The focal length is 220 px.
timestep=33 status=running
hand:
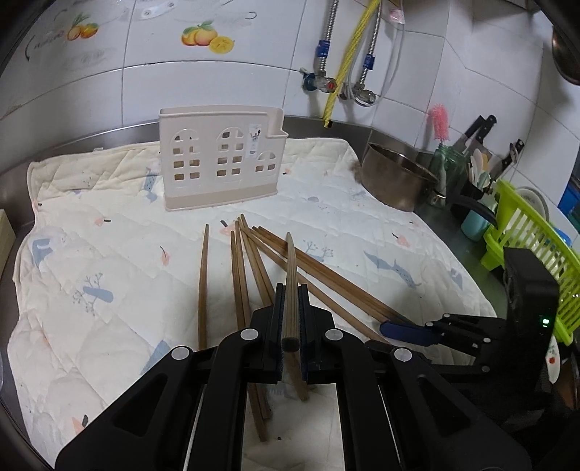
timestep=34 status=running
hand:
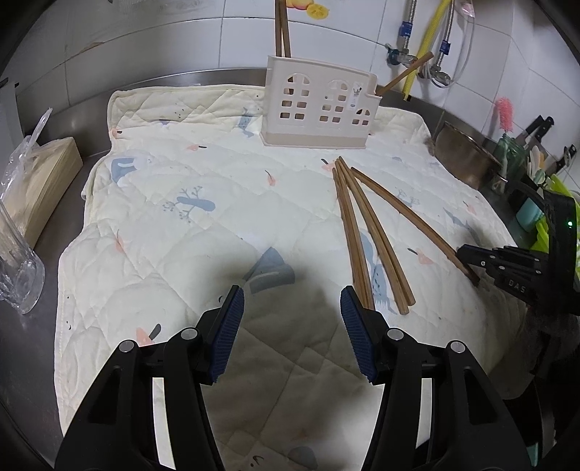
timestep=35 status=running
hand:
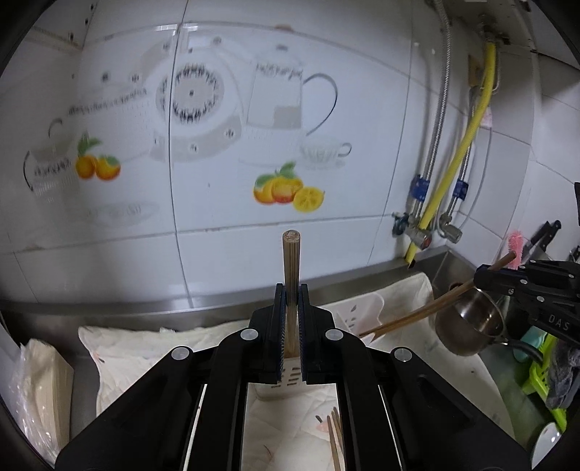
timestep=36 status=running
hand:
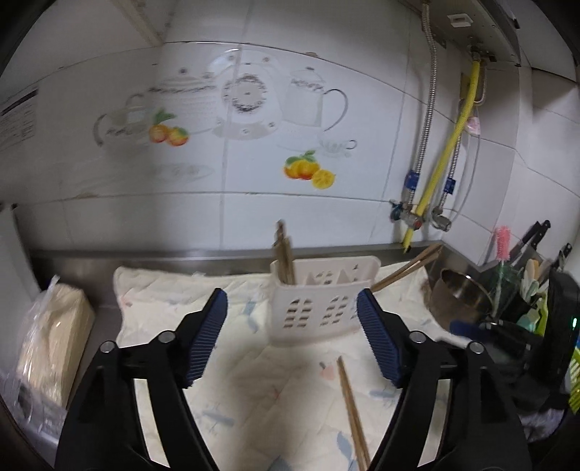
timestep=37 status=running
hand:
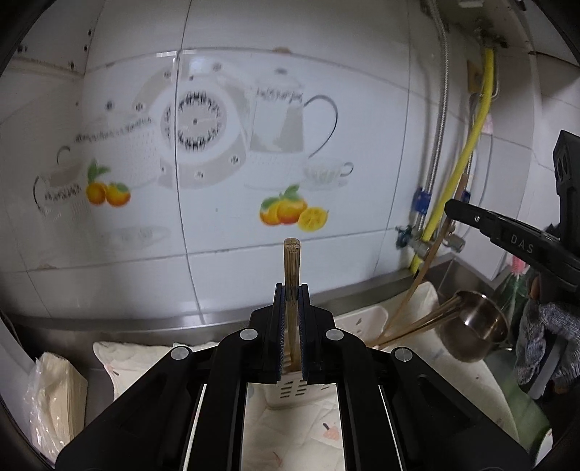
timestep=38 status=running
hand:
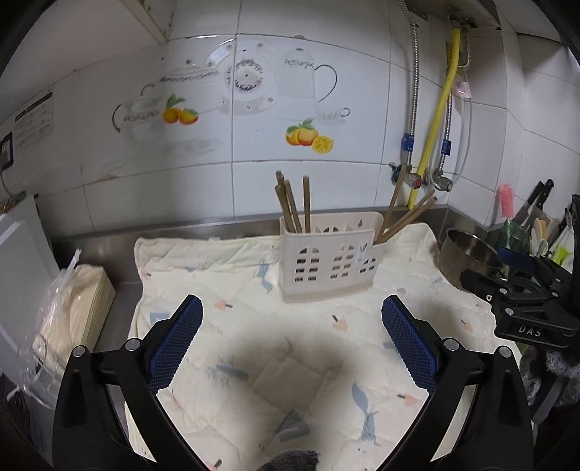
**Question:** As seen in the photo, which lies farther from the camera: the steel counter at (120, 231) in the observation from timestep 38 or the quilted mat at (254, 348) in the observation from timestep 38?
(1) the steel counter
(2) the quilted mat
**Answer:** 1

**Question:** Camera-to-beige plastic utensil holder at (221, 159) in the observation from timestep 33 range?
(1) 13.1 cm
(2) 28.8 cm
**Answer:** 2

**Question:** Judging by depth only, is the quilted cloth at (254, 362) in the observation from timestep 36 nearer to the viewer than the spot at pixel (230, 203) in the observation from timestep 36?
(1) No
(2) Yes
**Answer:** 2

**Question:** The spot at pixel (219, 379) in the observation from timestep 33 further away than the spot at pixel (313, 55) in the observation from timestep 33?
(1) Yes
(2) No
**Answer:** 2

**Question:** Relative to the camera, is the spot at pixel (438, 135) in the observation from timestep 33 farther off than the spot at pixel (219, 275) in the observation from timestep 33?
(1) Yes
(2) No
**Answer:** 1

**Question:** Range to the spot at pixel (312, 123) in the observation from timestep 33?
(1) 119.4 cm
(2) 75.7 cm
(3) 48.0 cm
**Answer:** 3

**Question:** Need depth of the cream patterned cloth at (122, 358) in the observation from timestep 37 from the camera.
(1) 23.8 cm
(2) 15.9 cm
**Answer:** 1

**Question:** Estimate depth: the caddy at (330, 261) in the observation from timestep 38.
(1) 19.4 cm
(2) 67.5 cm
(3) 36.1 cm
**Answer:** 3

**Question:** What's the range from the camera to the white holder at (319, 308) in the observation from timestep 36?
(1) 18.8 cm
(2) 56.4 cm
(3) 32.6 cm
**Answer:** 3

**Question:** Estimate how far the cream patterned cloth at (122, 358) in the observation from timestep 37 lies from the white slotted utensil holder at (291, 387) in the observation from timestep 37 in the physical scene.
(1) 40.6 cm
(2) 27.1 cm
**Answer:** 2

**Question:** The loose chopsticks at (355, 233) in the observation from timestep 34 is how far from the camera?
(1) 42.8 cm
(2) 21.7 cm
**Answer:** 2

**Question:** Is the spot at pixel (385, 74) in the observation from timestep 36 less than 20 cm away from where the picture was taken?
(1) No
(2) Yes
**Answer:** 1

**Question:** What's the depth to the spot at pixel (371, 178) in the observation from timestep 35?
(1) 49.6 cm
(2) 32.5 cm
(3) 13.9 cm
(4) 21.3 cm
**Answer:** 2

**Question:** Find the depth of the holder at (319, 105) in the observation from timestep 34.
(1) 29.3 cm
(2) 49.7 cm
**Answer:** 1

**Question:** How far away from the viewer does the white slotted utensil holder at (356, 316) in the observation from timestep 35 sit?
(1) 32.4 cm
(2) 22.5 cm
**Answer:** 1

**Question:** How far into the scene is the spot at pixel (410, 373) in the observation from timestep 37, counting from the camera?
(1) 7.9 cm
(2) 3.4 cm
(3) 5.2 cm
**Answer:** 3

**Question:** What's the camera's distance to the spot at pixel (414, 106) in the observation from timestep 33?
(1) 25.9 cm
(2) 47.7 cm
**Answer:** 2

